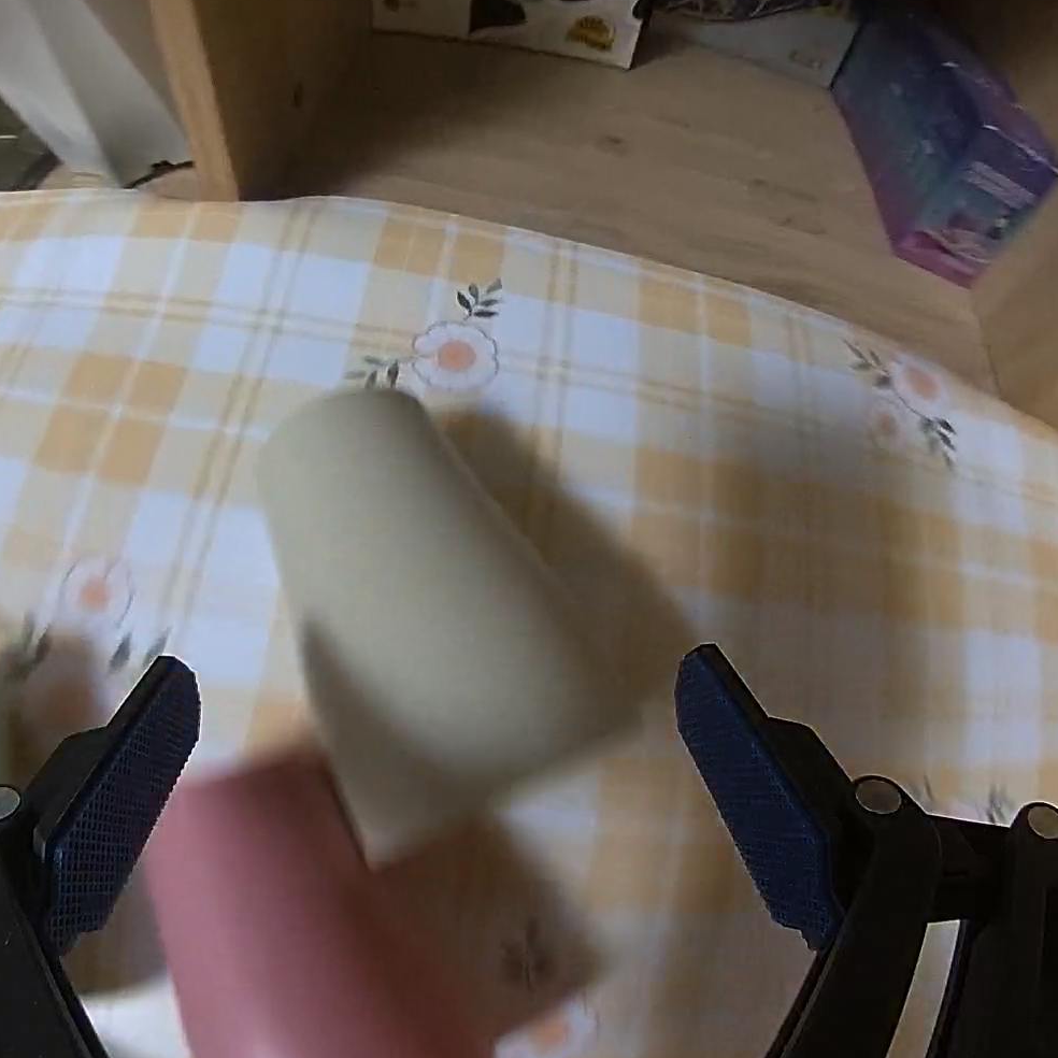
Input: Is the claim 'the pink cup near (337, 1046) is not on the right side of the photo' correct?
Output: Yes.
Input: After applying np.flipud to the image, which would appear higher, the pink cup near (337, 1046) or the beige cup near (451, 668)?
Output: The pink cup.
